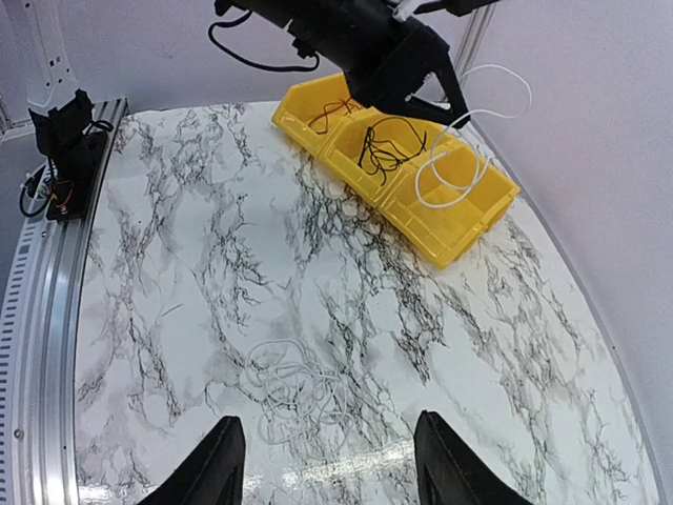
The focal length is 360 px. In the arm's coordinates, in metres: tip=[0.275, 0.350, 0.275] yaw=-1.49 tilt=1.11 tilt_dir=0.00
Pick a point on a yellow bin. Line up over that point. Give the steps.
Yellow bin: pixel (433, 239)
Going straight down, the gripper lands at: (289, 469)
Gap right in the image ≈ 0.166 m
Gap up in the image ≈ 0.258 m
Image right, in the arm's axes = (cos(yaw), sin(yaw)) = (cos(-1.49), sin(-1.49)) = (0.081, -0.997)
Image up, in the arm's axes = (-sin(yaw), cos(yaw)) = (0.997, 0.081)
Move = gap right * image right + gap up * image up = 0.166 * (0.081, -0.997) + 0.258 * (0.997, 0.081) = (0.271, -0.145) m
Target = tip + move = (0.275, 0.350) + (0.271, -0.145) = (0.546, 0.205) m
Length of the move = sqrt(0.271^2 + (-0.145)^2) = 0.307 m
Lined up before moving (within 0.02 m)? 0.307 >= 0.02, so no
